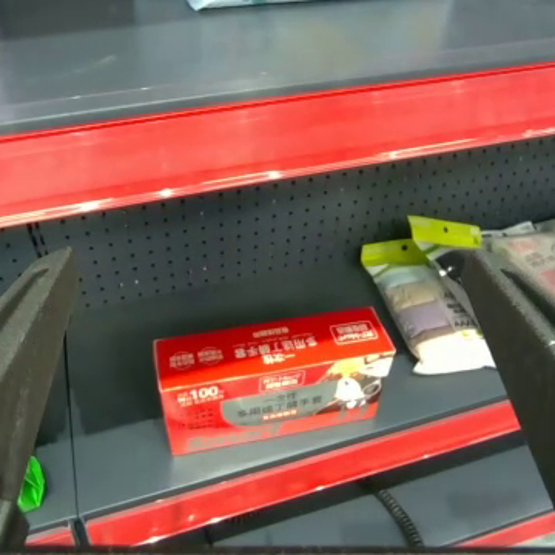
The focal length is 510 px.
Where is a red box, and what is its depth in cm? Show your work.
Location: (278, 378)
Edges: (160, 398), (390, 362)
Size in pixels = √((390 − 160)² + (398 − 362)²) = 233 px
Actual size ≈ 23.2 cm
Depth = focal length × actual size ÷ size in pixels = 510 × 23.2 ÷ 233 = 50.8 cm
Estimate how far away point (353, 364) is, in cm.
50.1
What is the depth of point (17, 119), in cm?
22.8
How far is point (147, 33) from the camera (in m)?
0.321
